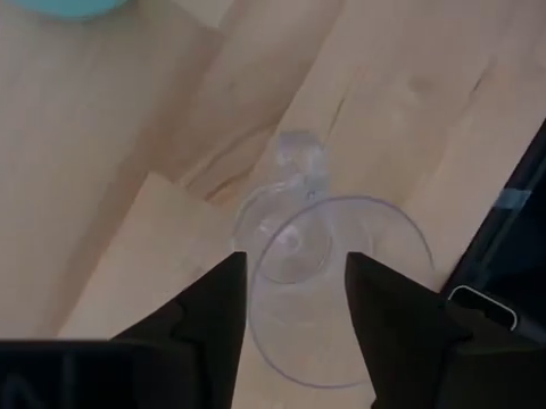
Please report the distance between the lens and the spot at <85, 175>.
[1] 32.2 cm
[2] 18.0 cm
2

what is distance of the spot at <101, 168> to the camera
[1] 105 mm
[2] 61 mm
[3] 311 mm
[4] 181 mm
4

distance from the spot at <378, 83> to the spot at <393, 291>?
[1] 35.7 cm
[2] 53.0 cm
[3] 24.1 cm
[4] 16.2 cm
4

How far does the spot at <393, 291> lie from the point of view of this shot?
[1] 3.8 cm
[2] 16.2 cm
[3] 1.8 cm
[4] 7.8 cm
4

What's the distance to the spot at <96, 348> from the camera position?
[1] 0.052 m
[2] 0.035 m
2

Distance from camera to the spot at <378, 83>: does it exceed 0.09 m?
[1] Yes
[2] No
1

